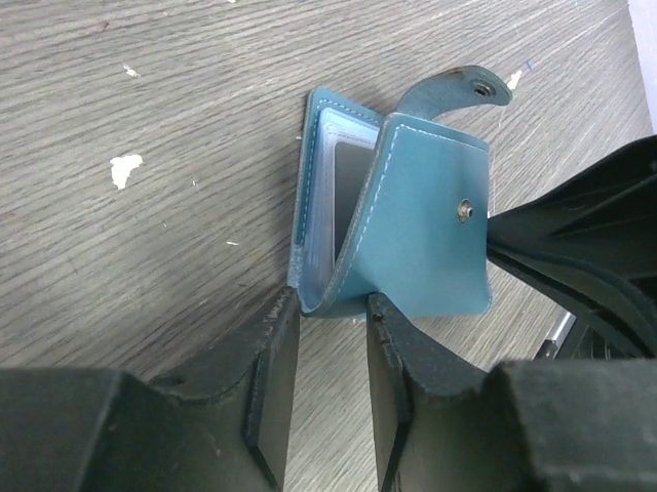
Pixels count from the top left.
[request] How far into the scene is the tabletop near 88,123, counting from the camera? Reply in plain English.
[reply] 11.5 cm from the camera.
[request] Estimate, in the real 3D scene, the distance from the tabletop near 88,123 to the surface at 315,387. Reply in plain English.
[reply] It comes to 10.9 cm.
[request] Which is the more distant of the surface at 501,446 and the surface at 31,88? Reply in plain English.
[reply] The surface at 31,88 is the farther one.
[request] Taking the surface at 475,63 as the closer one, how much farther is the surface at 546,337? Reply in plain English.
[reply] Roughly 4.1 cm farther from the camera.
